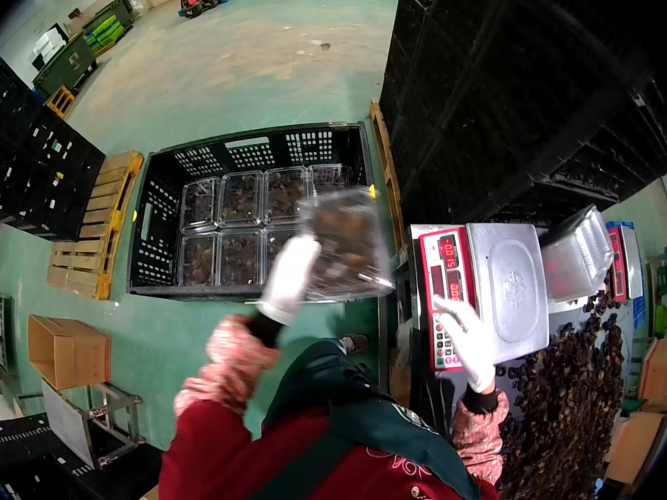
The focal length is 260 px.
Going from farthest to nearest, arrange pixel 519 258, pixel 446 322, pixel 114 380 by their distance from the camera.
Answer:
pixel 114 380 → pixel 519 258 → pixel 446 322

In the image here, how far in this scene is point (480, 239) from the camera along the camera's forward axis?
458 mm

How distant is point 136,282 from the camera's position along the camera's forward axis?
0.49m

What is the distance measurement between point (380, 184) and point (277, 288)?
125.8cm

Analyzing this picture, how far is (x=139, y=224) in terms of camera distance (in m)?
0.50

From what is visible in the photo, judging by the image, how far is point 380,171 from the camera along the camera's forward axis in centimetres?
149.6

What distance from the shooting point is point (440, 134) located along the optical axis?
2.499 ft

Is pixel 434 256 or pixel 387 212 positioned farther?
pixel 387 212

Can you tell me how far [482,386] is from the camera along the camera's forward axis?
28.6 centimetres

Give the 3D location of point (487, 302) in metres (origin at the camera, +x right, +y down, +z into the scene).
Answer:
(0.302, 0.099, 0.425)

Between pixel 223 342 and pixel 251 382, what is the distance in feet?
0.25

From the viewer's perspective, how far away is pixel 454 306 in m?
0.35

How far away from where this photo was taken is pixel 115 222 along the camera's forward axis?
1324 mm

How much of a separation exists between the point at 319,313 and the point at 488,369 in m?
1.04

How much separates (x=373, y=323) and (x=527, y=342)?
0.91m

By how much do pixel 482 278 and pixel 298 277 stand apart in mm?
352

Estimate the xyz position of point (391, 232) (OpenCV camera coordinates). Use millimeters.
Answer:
(318, -98, 1377)

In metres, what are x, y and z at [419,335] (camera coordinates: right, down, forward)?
(0.194, 0.187, 0.525)

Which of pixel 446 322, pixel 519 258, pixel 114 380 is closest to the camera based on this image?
pixel 446 322

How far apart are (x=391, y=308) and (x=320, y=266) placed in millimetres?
806

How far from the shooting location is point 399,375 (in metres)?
0.99

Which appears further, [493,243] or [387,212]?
[387,212]
